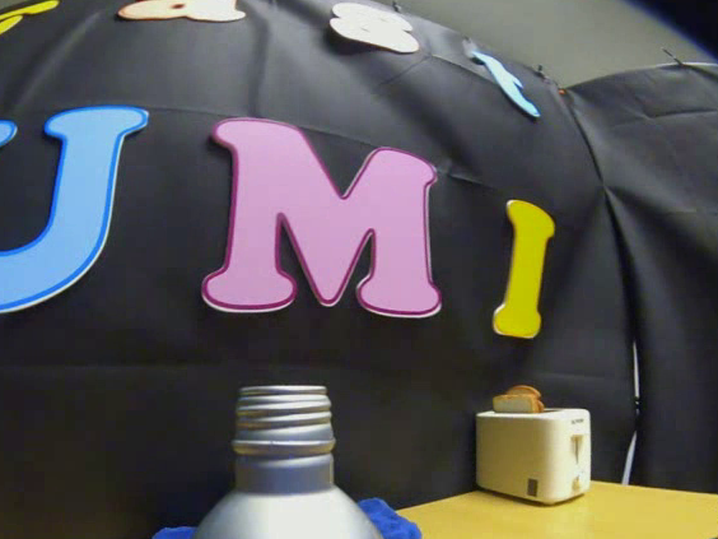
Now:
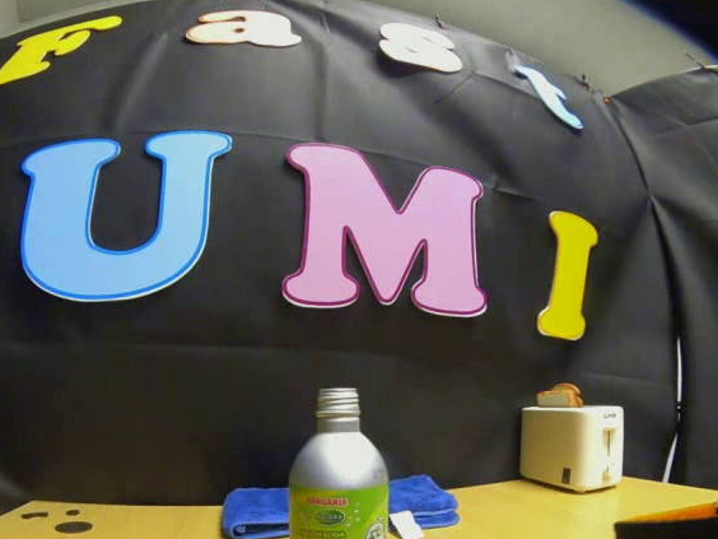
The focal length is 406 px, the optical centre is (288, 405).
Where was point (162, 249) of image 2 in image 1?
[54, 247]
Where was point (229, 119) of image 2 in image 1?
[149, 93]
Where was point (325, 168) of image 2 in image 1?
[256, 146]
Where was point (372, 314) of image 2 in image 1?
[310, 317]
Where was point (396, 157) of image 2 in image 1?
[341, 136]
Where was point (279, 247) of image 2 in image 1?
[200, 241]
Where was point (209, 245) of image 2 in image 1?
[111, 240]
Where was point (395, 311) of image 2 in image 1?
[337, 313]
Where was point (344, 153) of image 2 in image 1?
[280, 129]
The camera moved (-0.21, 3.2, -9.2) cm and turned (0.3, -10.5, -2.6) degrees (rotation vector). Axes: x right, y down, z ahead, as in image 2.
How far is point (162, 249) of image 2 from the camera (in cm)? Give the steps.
In image 1: (54, 247)
Lens distortion: too large to triangulate
Estimated depth: about 52.3 cm
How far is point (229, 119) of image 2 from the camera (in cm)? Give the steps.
In image 1: (149, 93)
Lens distortion: too large to triangulate
Estimated depth: about 54.6 cm
